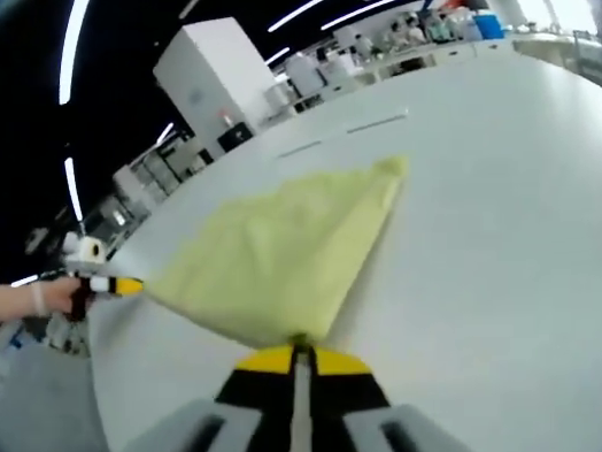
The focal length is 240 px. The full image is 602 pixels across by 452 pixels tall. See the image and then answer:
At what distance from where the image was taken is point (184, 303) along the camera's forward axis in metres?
0.232

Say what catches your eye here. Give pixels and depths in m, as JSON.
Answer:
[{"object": "garment", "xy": [276, 249], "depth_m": 0.202}]

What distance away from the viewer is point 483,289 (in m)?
0.094

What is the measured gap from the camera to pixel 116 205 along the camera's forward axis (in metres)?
4.833

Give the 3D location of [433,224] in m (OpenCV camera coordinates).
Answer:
(0.090, -0.001, 0.147)

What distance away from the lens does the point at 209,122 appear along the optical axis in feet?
9.498

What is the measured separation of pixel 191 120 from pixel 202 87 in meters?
0.590

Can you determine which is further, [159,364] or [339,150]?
[339,150]

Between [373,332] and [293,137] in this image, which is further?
[293,137]

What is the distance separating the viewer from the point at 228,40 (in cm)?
247.5

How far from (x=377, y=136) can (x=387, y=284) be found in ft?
0.882

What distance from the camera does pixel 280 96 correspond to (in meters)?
2.447

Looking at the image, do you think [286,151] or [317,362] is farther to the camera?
[286,151]

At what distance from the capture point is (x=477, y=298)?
93 mm

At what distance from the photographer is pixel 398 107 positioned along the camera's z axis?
1.313 ft

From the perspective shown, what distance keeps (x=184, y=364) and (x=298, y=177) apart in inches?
10.78

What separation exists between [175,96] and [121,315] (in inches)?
137.88

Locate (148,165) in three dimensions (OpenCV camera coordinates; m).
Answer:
(-4.065, -1.671, 5.415)
